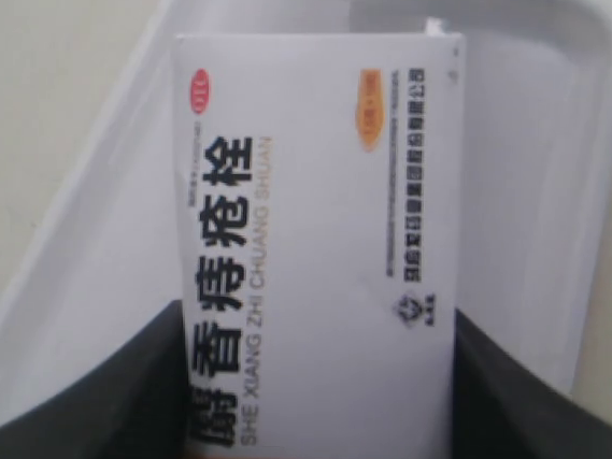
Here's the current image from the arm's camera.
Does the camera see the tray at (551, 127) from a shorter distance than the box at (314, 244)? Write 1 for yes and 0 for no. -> 0
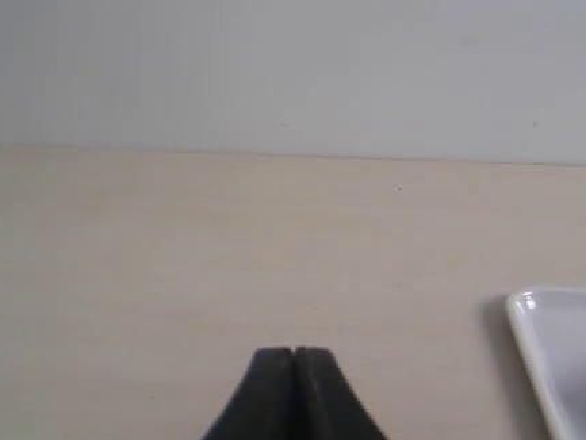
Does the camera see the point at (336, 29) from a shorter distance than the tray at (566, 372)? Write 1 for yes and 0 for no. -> 0
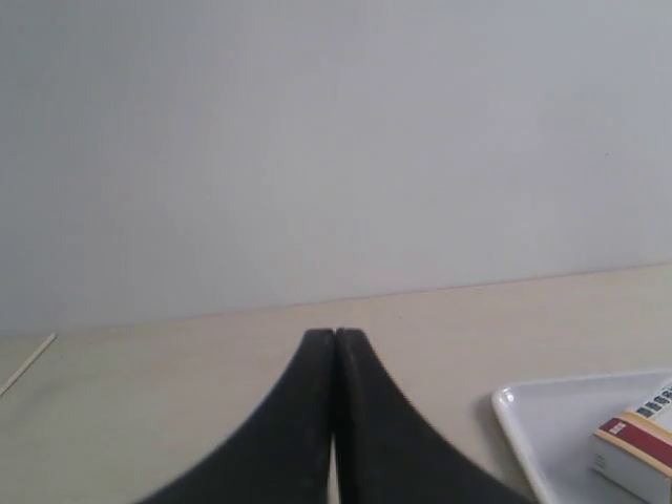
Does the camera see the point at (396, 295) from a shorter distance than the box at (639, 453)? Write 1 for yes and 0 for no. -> 0
